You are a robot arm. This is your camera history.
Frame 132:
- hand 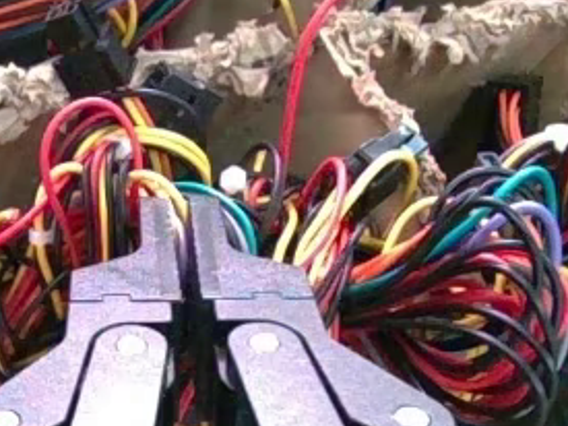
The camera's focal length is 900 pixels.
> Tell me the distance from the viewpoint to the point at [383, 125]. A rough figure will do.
About 8 inches
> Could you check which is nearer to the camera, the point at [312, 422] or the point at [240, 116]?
The point at [312, 422]
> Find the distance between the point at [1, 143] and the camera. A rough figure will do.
About 7 inches
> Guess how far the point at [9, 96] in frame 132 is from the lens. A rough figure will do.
About 7 inches
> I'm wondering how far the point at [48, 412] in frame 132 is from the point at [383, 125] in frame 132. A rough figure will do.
About 5 inches
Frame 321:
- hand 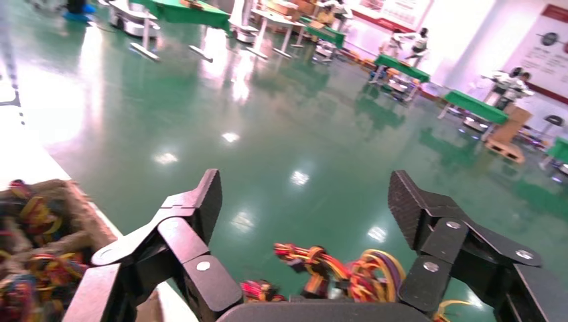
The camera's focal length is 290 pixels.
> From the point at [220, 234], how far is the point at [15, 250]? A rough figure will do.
About 52 inches
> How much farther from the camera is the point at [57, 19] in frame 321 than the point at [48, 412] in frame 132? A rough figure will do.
127 inches
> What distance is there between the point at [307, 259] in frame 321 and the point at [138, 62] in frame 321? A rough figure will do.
About 134 inches
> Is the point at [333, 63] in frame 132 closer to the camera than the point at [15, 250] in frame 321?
Yes
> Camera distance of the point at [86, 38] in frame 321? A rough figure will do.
About 124 inches
